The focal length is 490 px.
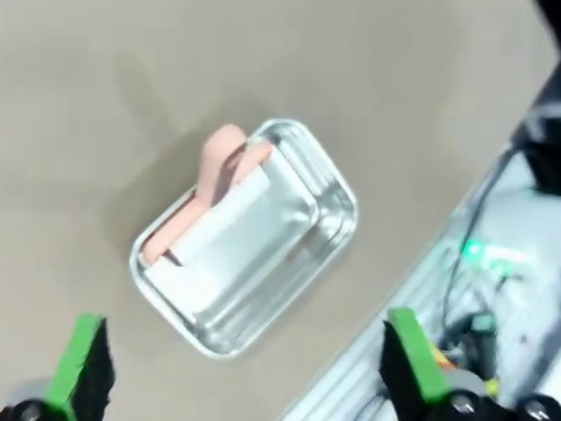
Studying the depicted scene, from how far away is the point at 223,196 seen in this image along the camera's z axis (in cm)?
36.1

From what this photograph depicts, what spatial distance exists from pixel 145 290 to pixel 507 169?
2.313ft

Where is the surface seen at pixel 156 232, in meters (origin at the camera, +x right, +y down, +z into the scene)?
(-0.091, 0.016, 0.352)

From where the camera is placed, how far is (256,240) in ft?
1.47

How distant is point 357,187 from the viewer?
19.52 inches

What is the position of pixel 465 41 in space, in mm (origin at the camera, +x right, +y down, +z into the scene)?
(237, -209, 567)

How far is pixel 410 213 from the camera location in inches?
20.89

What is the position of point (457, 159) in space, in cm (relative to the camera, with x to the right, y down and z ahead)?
(21.3, -6.0, 56.3)

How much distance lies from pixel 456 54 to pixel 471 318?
17.54 inches

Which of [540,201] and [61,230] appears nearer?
[61,230]

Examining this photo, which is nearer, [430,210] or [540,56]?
[430,210]

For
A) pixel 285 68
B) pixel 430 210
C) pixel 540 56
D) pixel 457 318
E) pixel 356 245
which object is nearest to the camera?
pixel 285 68

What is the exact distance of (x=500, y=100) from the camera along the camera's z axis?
0.60m

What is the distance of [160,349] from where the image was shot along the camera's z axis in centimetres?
41.1

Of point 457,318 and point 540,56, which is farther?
point 457,318

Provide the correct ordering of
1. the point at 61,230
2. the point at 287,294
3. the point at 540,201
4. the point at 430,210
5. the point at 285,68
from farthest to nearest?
the point at 540,201
the point at 430,210
the point at 285,68
the point at 287,294
the point at 61,230

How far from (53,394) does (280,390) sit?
0.40 m

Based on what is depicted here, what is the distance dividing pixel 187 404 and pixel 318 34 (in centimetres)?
37.6

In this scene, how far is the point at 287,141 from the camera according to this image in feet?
1.39

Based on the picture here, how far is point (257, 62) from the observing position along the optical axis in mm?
439

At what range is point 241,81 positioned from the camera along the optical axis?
17.02 inches

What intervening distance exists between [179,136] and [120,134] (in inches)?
1.98

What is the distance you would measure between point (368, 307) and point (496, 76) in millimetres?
350
